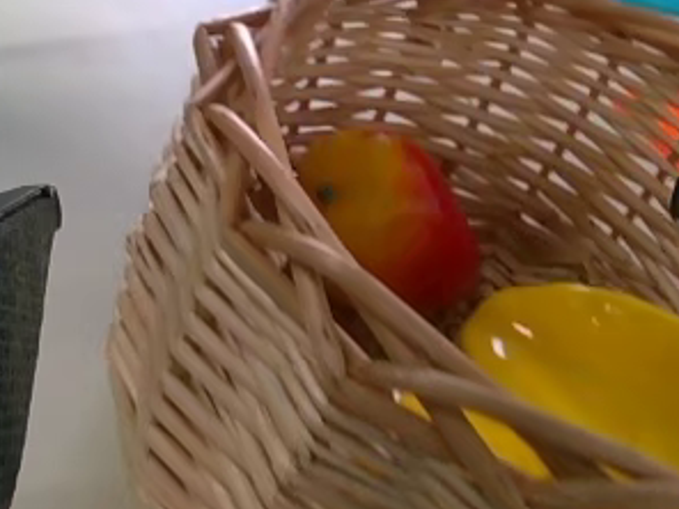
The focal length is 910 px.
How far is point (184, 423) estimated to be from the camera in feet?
0.653

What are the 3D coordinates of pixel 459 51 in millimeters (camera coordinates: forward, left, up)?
(287, -38, 65)

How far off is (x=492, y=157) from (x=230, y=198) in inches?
6.27

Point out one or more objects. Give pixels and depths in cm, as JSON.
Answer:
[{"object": "yellow lumpy fruit", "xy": [606, 370], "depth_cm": 21.9}, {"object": "small red-and-yellow fruit", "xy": [388, 212], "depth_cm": 25.9}]

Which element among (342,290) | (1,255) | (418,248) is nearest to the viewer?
(1,255)

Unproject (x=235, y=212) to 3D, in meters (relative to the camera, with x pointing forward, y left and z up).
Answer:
(0.166, 0.019, 0.008)

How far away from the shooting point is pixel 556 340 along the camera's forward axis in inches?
8.94

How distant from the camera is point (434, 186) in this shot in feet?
0.881

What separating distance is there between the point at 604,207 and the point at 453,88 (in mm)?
63

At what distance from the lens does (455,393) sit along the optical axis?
14.4 centimetres

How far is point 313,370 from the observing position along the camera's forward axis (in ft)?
0.525

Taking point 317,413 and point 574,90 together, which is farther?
point 574,90

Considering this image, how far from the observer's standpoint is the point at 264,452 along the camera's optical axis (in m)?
0.180

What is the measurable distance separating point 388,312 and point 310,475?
41 millimetres

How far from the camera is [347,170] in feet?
0.864

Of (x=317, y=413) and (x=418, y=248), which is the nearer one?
(x=317, y=413)

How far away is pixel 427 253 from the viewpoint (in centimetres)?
26.5

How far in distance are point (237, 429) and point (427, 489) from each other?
0.145ft
